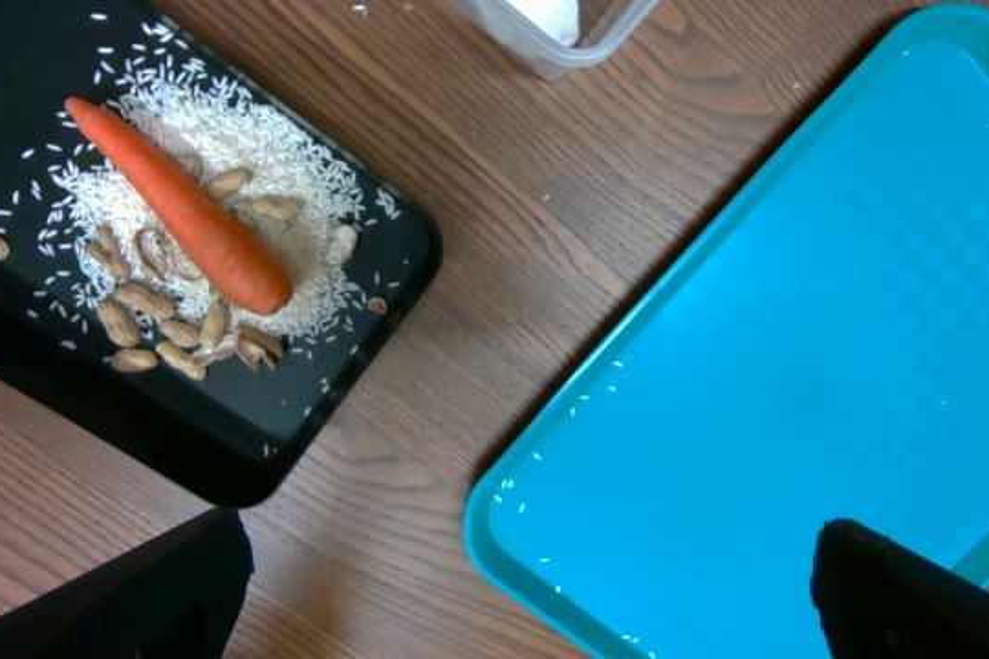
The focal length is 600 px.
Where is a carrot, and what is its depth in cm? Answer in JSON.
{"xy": [178, 207], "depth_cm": 27.6}
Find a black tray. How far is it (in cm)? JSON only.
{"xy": [336, 392], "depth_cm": 32.7}
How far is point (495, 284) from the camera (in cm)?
32.7
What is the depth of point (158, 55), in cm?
28.2
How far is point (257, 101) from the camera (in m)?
0.290
